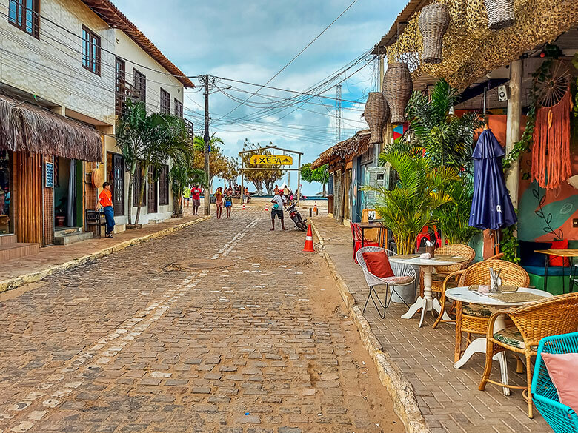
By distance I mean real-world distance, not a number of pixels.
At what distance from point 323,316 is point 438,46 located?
3919mm

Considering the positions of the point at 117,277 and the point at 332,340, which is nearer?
the point at 332,340

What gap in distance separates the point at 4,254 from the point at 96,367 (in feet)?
25.1

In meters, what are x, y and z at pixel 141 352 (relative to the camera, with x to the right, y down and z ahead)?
(-1.61, 1.48, 5.29)

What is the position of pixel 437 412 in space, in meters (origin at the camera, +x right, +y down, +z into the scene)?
(1.11, 1.47, 3.64)

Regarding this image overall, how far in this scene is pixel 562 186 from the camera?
7.37m

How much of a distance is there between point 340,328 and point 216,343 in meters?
1.70

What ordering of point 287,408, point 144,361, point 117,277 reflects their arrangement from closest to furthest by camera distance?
point 287,408 < point 144,361 < point 117,277

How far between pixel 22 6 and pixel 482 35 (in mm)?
11313

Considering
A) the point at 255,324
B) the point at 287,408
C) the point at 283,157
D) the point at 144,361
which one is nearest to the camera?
the point at 287,408

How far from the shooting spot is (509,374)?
4.35 meters

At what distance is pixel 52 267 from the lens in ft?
33.4

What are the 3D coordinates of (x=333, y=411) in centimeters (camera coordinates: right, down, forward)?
(36, 160, 398)

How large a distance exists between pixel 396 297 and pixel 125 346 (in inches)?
155

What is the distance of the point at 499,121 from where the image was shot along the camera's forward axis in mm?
7336

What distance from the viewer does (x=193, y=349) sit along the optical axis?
544 centimetres

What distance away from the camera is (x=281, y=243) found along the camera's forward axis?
52.7ft

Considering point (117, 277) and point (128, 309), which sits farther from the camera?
point (117, 277)

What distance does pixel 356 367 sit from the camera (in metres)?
4.98

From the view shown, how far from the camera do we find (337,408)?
4.03 metres

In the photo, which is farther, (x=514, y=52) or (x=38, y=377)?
(x=514, y=52)

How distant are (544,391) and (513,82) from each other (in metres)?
4.81

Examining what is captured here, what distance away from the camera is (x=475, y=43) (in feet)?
20.5
